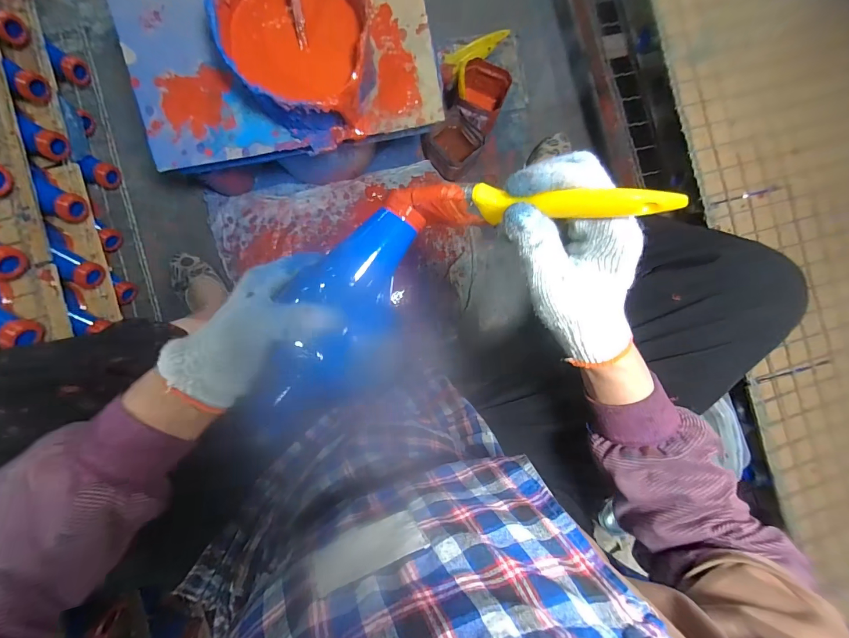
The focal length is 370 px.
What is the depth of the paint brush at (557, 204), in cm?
23.4
